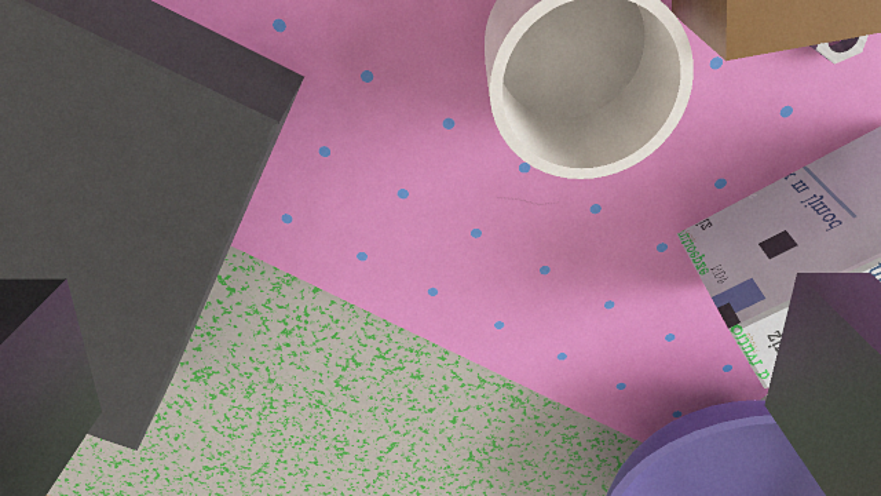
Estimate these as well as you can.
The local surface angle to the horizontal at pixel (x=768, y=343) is 0 degrees.
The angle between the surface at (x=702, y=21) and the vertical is 0 degrees.
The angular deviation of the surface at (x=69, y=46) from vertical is 90 degrees.
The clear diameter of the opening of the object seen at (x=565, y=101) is 1.2 inches.
